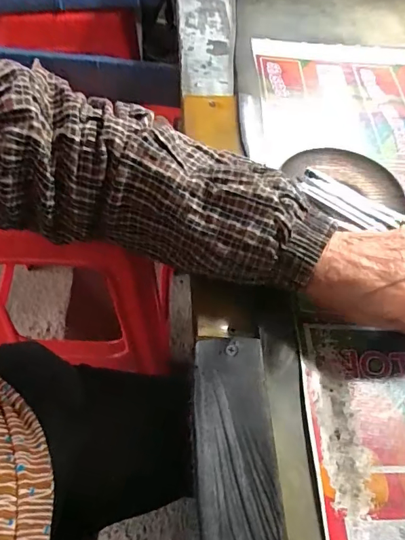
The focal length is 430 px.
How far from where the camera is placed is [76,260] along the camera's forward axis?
632mm

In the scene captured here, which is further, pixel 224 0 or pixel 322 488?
pixel 224 0

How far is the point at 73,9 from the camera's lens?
887 mm

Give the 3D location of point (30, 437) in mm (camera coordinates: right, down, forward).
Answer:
(-148, 146, 366)

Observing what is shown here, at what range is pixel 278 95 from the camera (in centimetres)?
50.3

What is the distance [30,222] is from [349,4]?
21.64 inches

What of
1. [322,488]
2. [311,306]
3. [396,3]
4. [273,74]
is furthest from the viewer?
[396,3]

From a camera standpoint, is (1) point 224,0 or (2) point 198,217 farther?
(1) point 224,0

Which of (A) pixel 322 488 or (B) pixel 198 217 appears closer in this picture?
(A) pixel 322 488

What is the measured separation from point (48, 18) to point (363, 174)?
0.756 meters

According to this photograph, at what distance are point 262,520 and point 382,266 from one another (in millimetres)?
175

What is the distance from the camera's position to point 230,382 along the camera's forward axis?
11.41 inches

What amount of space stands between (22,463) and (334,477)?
24.4 centimetres

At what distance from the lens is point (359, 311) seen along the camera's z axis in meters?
0.287

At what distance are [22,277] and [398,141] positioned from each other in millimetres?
952

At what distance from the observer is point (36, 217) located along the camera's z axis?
0.317 m

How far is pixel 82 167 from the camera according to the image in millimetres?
311

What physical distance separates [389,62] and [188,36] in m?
0.247

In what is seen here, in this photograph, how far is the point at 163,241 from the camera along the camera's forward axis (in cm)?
32.5

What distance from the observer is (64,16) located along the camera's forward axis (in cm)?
87.8

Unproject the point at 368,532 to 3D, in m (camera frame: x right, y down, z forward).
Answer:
(0.101, 0.160, 0.250)

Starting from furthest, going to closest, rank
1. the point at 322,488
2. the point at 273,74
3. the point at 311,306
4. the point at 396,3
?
the point at 396,3
the point at 273,74
the point at 311,306
the point at 322,488

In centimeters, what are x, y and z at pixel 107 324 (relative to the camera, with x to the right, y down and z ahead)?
(-23.3, 13.8, 106.0)
